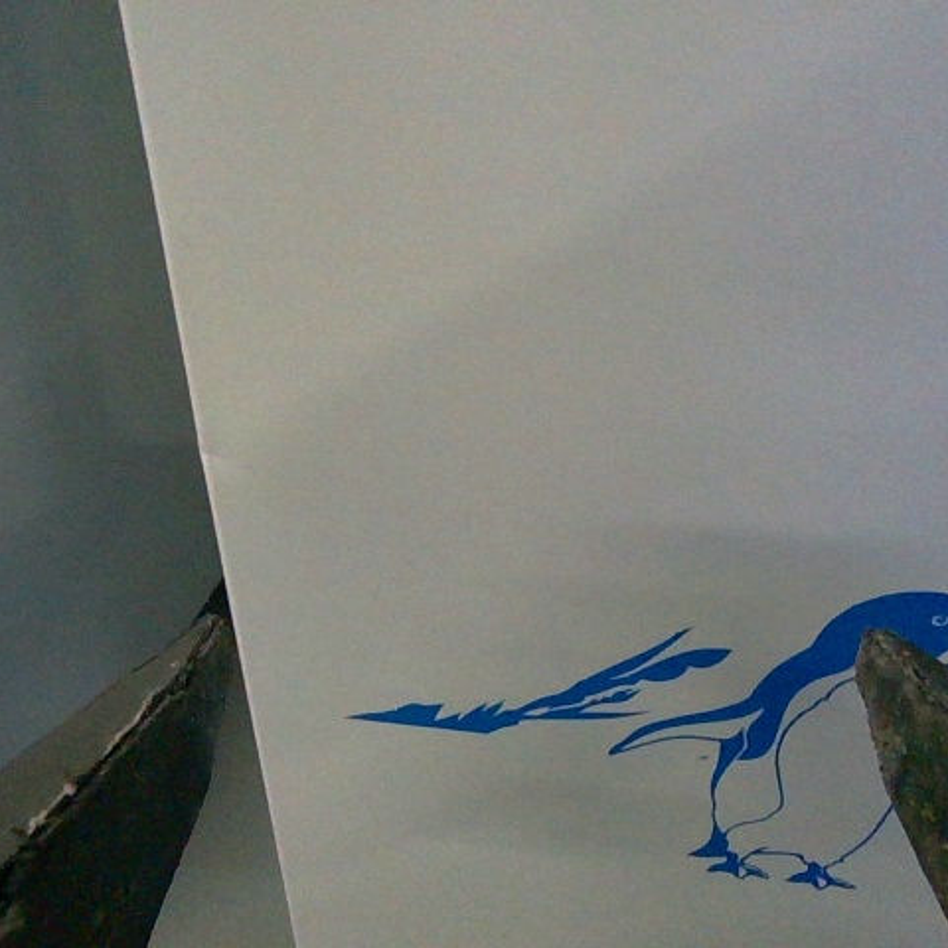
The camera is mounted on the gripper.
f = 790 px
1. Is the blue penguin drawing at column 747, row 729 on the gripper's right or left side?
right
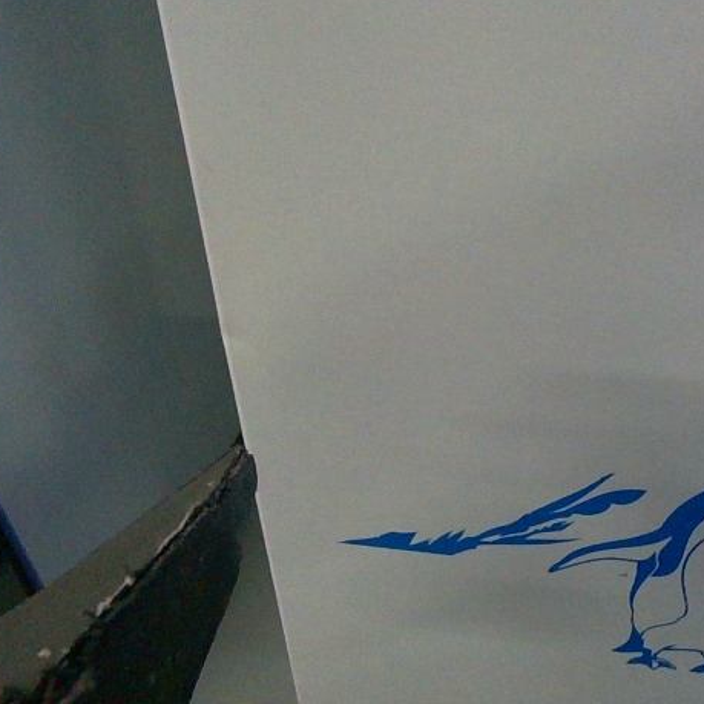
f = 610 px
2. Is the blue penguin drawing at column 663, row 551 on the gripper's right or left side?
right
